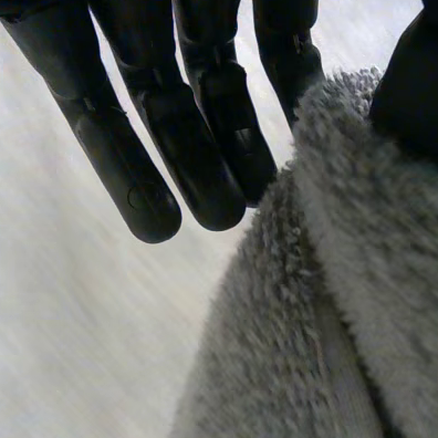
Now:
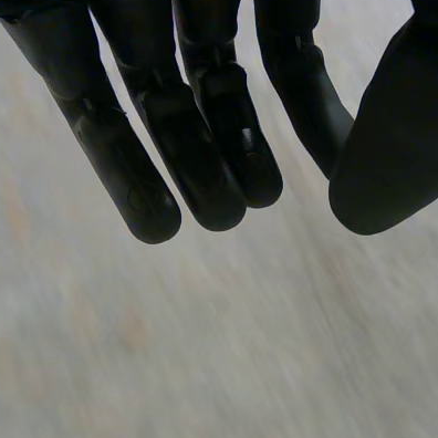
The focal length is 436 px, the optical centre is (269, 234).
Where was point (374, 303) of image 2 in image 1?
[112, 295]
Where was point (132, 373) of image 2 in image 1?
out of view
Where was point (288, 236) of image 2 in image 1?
[26, 212]
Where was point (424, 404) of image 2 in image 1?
[143, 399]
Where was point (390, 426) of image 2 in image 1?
[101, 420]
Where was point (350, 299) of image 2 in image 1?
[85, 287]
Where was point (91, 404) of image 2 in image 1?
out of view
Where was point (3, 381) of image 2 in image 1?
out of view
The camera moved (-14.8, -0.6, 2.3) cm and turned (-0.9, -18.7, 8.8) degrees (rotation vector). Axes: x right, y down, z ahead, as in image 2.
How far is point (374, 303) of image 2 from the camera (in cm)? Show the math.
In image 1: (112, 295)
Lens distortion: small
With the camera's turn undone = (112, 295) rotated by (0.9, 18.7, -8.8) degrees = (270, 296)
Shift in x = 270 - 374 = -104 px
Pixels from centre = 270 - 269 = 1 px
Depth = (focal length · move right - pixels from centre · move ahead) / shift = (436 · (-14.8) - 1 · 2.3) / (-104) = (-6452.8 - 2.3) / (-104) = -6455.1 / (-104) = 62.1 cm
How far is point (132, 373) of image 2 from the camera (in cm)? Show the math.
In image 1: out of view, so can't triangulate
Depth by eye ≈ 51.6 cm
